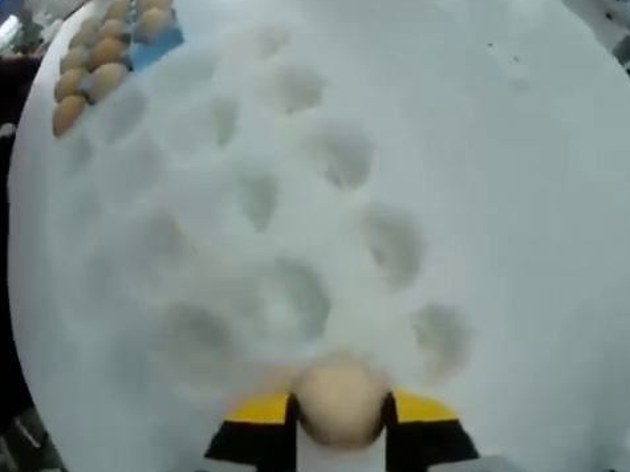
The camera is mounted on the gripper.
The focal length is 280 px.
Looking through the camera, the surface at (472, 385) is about 12.8 cm away.
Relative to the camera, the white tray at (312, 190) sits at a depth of 13.4 cm.
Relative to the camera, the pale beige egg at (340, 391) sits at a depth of 9.5 cm.
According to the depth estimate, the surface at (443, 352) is 13.1 cm from the camera.
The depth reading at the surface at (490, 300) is 14.0 cm.
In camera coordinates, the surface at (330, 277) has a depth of 12.8 cm.
